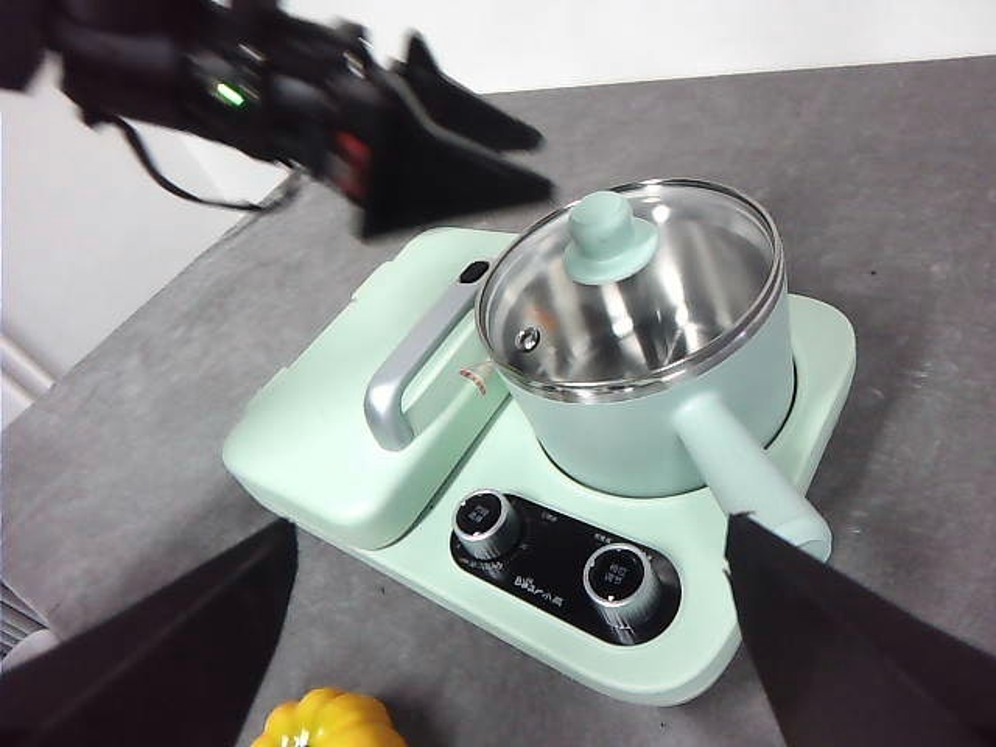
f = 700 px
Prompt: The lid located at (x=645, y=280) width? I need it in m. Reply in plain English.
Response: The lid located at (x=645, y=280) is approximately 0.099 m in width.

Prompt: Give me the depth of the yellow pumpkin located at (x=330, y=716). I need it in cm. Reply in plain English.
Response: Measured from the camera, the yellow pumpkin located at (x=330, y=716) is 35.3 cm away.

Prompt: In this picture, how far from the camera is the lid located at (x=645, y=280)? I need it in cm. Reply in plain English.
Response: The distance from the camera to the lid located at (x=645, y=280) is 34.3 cm.

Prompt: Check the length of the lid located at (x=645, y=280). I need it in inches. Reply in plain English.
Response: The longest side of the lid located at (x=645, y=280) is approximately 6.0 in.

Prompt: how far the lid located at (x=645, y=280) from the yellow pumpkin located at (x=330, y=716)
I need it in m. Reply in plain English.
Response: As the crow flies, the lid located at (x=645, y=280) to the yellow pumpkin located at (x=330, y=716) is 0.267 m.

